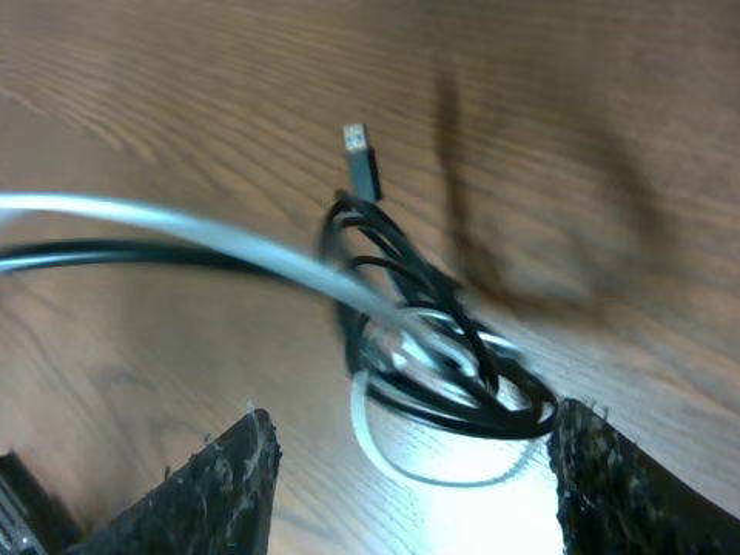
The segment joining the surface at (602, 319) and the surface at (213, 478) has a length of 21.7 cm.
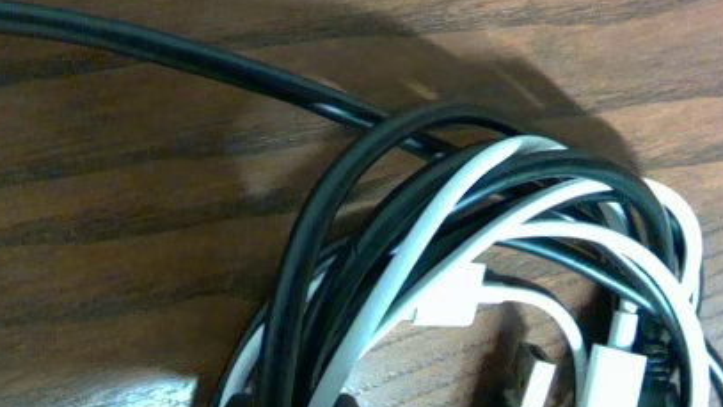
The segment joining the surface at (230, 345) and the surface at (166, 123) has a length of 4.2 cm.
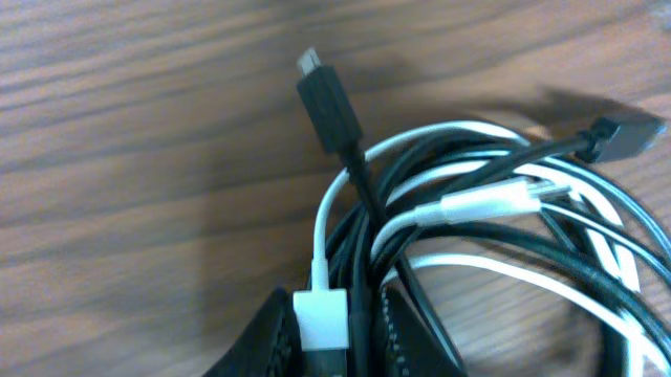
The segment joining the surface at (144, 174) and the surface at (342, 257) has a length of 7.2 cm.
